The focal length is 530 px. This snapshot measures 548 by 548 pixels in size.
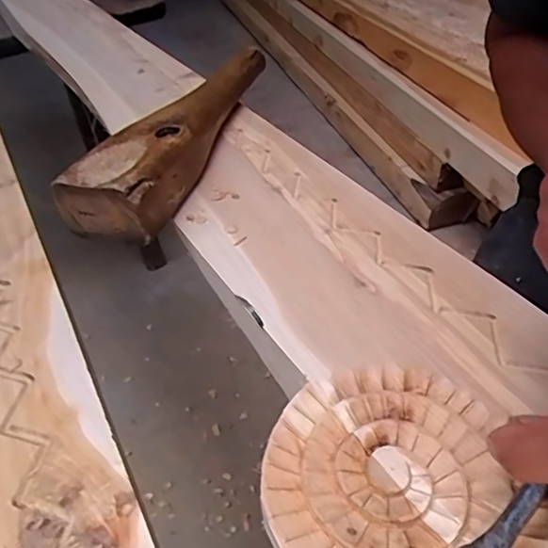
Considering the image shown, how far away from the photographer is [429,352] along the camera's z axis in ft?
0.897

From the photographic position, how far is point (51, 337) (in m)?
0.300

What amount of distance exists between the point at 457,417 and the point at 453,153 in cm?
102.6

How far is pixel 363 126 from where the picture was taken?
158.1 centimetres

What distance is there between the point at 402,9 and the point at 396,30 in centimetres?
19.5

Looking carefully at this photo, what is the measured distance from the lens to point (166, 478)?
0.867m

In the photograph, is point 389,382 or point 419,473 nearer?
point 419,473

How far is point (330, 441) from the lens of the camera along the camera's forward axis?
0.809ft

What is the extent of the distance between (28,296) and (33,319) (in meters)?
0.024

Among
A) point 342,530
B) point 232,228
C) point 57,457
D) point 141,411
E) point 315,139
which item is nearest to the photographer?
point 342,530

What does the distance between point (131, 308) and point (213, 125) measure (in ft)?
2.650

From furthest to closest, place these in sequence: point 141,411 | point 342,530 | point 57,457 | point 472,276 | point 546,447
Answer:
point 141,411, point 472,276, point 57,457, point 342,530, point 546,447

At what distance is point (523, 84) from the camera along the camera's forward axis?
0.378 meters

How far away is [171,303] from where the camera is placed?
3.908 ft

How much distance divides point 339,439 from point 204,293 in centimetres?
95.5

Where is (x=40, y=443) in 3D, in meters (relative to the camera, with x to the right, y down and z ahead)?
(-0.110, 0.079, 0.251)

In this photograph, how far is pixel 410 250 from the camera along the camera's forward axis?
33.3 cm

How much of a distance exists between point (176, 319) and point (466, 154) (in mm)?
714

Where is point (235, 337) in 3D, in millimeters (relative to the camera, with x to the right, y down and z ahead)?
(-77, 128, 1074)

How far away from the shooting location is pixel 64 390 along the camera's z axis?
0.896ft

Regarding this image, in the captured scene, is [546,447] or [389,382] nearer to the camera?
[546,447]

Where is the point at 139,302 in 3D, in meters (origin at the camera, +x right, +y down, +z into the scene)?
(-0.300, 0.064, 1.194)

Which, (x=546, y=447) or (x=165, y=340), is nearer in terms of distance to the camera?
(x=546, y=447)
